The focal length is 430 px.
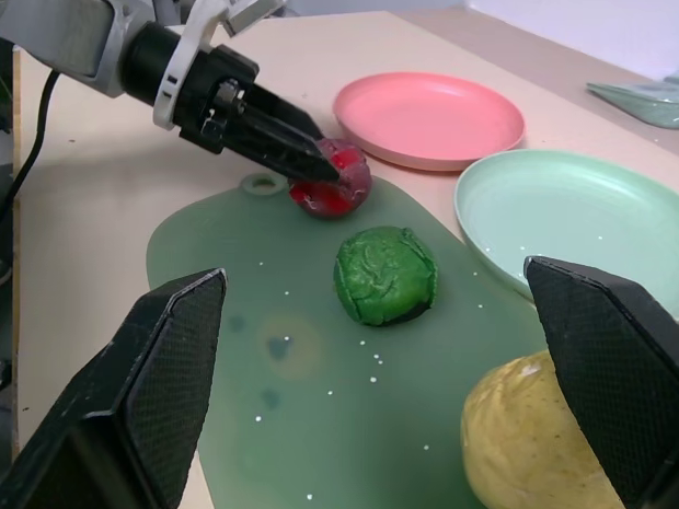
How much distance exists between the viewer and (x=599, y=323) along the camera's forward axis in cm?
7.5

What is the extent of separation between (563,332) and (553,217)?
0.955ft

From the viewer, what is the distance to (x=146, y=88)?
0.893 feet

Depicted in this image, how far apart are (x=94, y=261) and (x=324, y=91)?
33.4 cm

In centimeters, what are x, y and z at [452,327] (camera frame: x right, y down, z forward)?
(6.8, 4.4, 26.2)

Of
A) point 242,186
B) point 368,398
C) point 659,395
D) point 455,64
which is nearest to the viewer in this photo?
point 659,395

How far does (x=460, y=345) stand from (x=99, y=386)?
22.3 centimetres

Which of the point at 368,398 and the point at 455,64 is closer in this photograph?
the point at 368,398

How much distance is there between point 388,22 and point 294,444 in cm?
75.2

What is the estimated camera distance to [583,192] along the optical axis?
14.59 inches

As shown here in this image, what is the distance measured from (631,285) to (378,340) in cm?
18.4

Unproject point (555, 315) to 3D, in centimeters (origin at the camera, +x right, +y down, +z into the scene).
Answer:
(4.5, 1.3, 8.9)

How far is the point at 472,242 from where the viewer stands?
0.294 meters

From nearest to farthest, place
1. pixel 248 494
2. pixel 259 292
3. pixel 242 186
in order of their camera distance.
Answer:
pixel 248 494
pixel 259 292
pixel 242 186

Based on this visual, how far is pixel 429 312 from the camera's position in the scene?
269mm

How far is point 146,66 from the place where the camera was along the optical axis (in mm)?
264

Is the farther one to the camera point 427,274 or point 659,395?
point 427,274

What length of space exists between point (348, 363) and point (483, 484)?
0.304 feet

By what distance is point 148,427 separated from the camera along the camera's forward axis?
0.198 ft

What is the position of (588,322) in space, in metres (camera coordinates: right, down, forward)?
(0.045, 0.012, 0.078)

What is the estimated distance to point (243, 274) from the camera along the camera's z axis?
0.284 meters

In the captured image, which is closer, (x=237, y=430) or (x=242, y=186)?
(x=237, y=430)

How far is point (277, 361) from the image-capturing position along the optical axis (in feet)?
0.782
